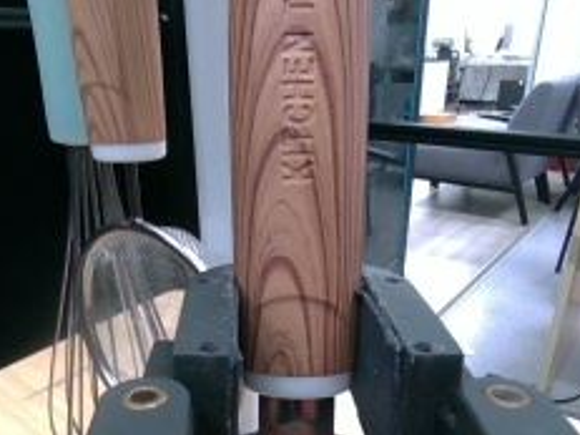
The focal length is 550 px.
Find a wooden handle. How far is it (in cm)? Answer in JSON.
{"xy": [302, 184], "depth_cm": 9.1}
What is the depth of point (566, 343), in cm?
165.1
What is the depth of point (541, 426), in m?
0.066
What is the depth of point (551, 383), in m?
1.617
